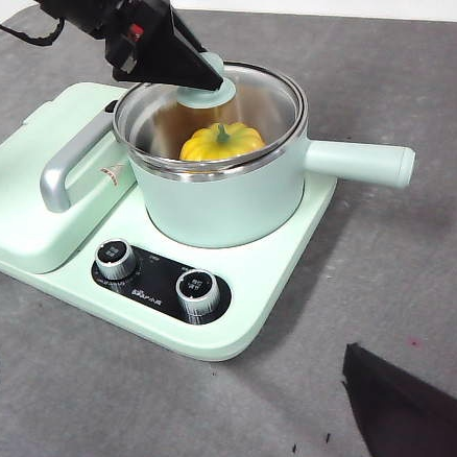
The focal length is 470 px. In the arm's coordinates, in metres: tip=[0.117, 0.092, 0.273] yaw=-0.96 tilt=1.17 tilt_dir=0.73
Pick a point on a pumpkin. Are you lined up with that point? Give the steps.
Pumpkin: pixel (223, 141)
Spot straight below the gripper: below the image
Error right in the image ≈ 0.015 m
Error up in the image ≈ 0.308 m
Image right, in the arm's axes = (cos(yaw), sin(yaw)) = (cos(-0.96), sin(-0.96)) = (0.574, -0.819)
Image up, in the arm's axes = (-sin(yaw), cos(yaw)) = (0.819, 0.574)
Move = error right × image right + error up × image up = 0.015 × (0.574, -0.819) + 0.308 × (0.819, 0.574) = (0.261, 0.165) m
New position = tip + move = (0.117, 0.092) + (0.261, 0.165) = (0.378, 0.257) m
Length of the move = √(0.261² + 0.165²) = 0.309 m
Lined up (within 0.02 m)? 0.309 ≥ 0.02, so no
